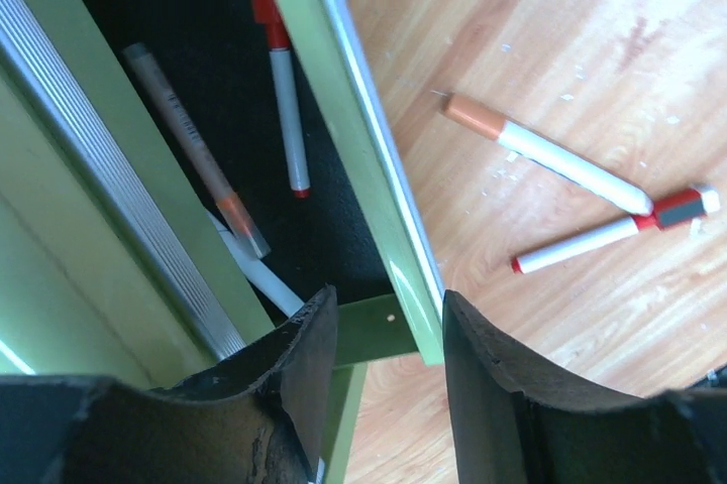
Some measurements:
Prompt: Horizontally in the camera view, the space between the white marker at pixel [466, 111] and the red-and-white marker at pixel [690, 204] lies on which side of the white marker at pixel [466, 111], left or right?
Response: Right

Prompt: If you scatter-plot the objects' pixel coordinates on matplotlib's default y-up axes without inverting them, which of the red-and-white marker at pixel [690, 204] or the white marker at pixel [466, 111] is plotted higher?
Response: The red-and-white marker

Prompt: Is nudging the red-and-white marker at pixel [690, 204] to the right in the camera frame the way to close the gap between it and the gripper?
Response: No

